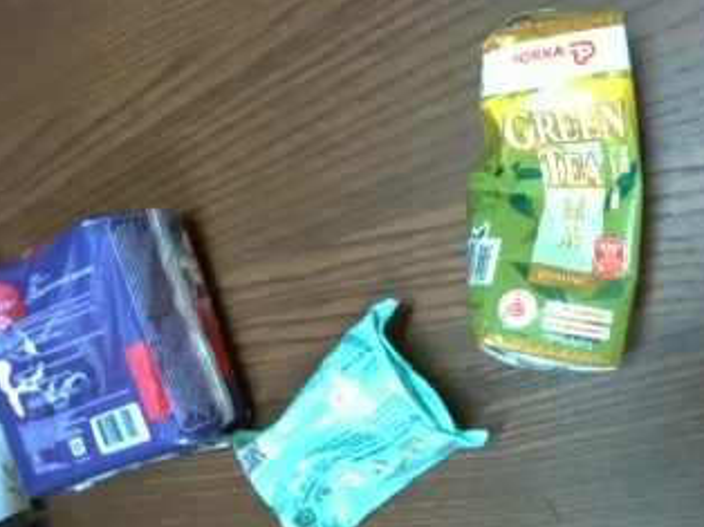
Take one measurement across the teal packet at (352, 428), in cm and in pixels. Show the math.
True span ≈ 6.5 cm
Opposite edges: (310, 379), (403, 486)
Span in the image = √((403 − 310)² + (486 − 379)²) = 142 px
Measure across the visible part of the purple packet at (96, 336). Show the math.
True span ≈ 11.6 cm
Opposite edges: (62, 236), (140, 463)
Span in the image = √((140 − 62)² + (463 − 236)²) = 240 px
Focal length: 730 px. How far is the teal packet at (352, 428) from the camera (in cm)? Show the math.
Distance = focal length × true span ÷ span in the image = 730 × 6.5 ÷ 142 = 33.4 cm
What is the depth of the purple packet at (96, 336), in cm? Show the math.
Distance = focal length × true span ÷ span in the image = 730 × 11.6 ÷ 240 = 35.3 cm
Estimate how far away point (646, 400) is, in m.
0.302
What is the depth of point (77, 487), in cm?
42.1
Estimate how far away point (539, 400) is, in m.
0.320
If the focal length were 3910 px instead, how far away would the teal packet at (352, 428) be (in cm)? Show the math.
Distance = focal length × true span ÷ span in the image = 3910 × 6.5 ÷ 142 = 179.0 cm
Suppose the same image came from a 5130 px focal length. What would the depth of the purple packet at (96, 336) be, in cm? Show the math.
Distance = focal length × true span ÷ span in the image = 5130 × 11.6 ÷ 240 = 247.9 cm
